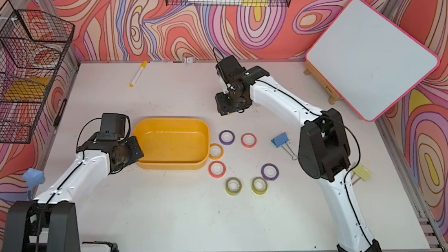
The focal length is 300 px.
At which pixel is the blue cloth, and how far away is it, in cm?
(34, 177), 67.0 cm
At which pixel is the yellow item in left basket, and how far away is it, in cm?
(28, 88), 72.5 cm
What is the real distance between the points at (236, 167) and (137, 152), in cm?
31.2
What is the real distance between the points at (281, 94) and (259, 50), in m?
0.580
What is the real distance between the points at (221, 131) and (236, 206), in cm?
24.8
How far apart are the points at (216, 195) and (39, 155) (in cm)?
61.2
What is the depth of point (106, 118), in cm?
71.6
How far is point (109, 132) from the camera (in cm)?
70.5
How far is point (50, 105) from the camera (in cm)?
108.1
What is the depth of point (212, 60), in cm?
125.9
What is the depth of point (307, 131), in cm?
58.4
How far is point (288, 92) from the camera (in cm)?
67.9
